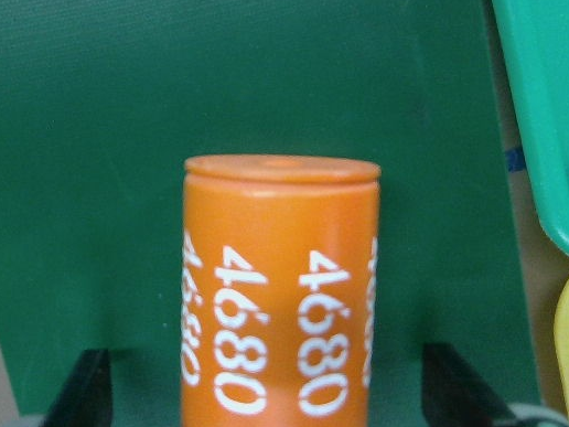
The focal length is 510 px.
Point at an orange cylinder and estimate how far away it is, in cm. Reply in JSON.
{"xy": [280, 227], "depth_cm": 10.4}
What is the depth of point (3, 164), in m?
0.140
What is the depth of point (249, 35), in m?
0.136
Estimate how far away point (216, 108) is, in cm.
13.8
